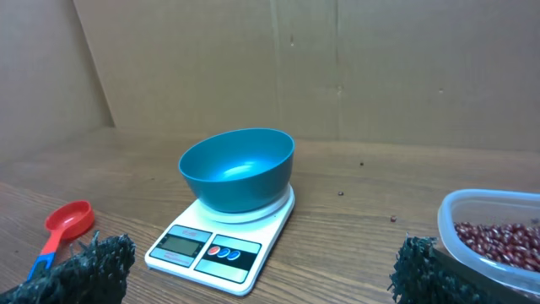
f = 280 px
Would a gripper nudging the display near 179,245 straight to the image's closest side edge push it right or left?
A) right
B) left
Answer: B
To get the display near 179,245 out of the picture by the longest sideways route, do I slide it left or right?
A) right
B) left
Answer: A
